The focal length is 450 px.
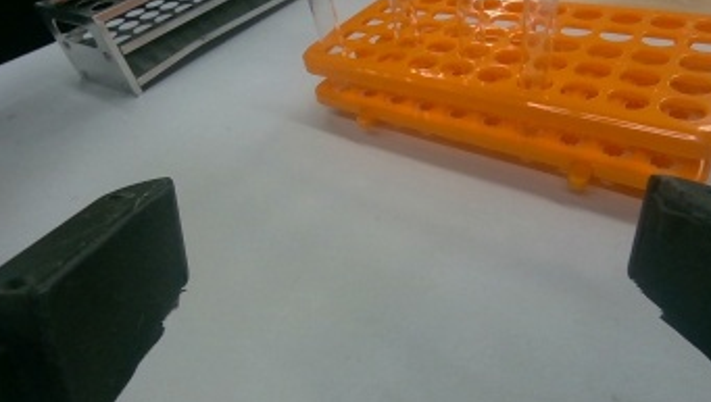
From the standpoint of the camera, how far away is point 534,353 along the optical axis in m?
0.179

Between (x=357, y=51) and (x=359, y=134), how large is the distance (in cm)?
5.5

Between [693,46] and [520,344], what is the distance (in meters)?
0.201

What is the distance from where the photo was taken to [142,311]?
7.5 centimetres

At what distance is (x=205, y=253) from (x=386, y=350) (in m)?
0.118

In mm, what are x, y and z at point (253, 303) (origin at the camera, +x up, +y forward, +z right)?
(-49, 221, -49)

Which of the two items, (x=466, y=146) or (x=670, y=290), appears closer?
(x=670, y=290)

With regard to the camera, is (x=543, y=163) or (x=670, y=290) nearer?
(x=670, y=290)

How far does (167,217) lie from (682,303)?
0.089 metres

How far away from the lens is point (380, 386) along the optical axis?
7.11 inches

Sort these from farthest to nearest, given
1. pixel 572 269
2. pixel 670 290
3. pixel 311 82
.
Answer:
pixel 311 82
pixel 572 269
pixel 670 290

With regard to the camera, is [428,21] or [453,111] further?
[428,21]

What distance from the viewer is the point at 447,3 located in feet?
1.070

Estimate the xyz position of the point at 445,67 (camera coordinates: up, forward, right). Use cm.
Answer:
(7.8, 26.0, 5.2)

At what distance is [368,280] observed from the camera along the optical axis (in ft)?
0.721

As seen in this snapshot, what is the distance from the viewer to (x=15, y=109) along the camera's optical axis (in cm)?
43.2

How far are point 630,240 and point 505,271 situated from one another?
2.44 inches

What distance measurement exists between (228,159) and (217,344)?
0.472 ft

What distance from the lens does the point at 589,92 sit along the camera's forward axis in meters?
0.222

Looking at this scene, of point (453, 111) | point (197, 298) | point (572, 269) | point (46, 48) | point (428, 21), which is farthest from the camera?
point (46, 48)

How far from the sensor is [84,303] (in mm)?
62

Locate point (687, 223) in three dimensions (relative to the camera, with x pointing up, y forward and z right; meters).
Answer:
(-0.004, 0.070, 0.053)

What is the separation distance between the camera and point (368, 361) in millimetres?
189
